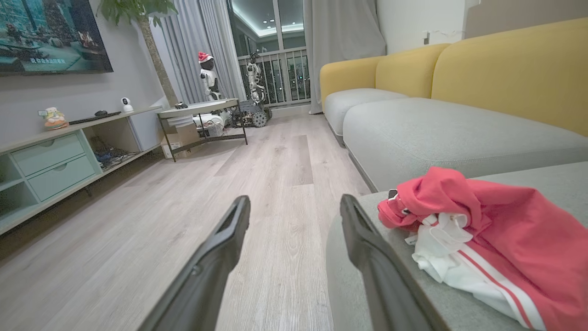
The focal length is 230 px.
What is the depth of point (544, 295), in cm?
17.9
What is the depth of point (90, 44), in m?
1.862
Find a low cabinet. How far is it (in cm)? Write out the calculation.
Position in the image: (50, 161)
Edges: (57, 129), (87, 184)
Span in the image = sqrt((87 - 57)^2 + (184 - 129)^2) = 63 px
Physical span: about 37.6 cm
Depth = focal length * physical span / span in the image = 230 * 37.6 / 63 = 137.3 cm
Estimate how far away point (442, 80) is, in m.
1.423
